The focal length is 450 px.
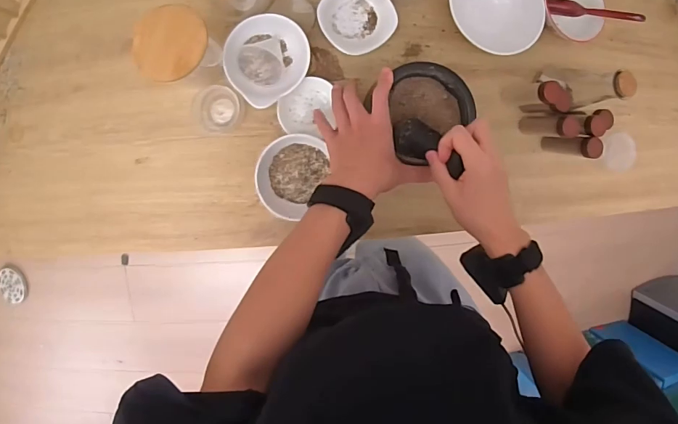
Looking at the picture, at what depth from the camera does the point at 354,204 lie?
0.441 metres

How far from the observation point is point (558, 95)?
1.668 feet

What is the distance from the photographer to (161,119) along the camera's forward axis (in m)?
0.577

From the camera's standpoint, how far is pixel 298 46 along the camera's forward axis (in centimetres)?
56.2

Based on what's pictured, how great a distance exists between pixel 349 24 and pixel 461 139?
25.8 cm

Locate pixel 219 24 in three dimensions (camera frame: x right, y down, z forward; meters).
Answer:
(-0.170, -0.254, 0.564)

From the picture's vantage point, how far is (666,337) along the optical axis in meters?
1.386

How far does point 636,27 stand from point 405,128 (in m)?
0.522

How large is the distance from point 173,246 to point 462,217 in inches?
16.54

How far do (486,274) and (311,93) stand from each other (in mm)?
332

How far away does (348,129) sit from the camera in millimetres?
512

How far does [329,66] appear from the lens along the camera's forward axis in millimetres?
597

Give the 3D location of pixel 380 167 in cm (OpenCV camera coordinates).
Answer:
(4.4, -4.8, 47.4)

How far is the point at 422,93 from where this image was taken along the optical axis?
0.567 m

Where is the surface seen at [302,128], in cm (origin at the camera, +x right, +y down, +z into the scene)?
(-5.0, -11.2, 59.8)

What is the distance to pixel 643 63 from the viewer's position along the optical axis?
0.648m
